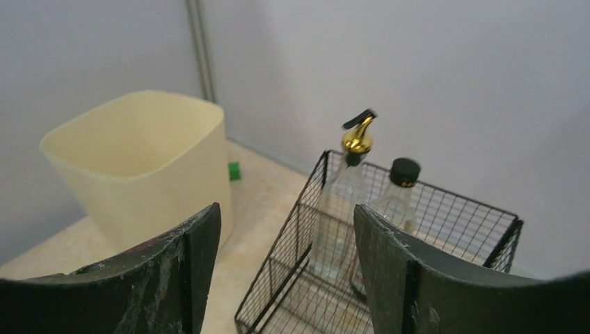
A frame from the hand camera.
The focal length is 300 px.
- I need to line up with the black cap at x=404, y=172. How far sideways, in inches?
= 4.9 to the right
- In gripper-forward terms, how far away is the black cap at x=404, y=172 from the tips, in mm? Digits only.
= 128
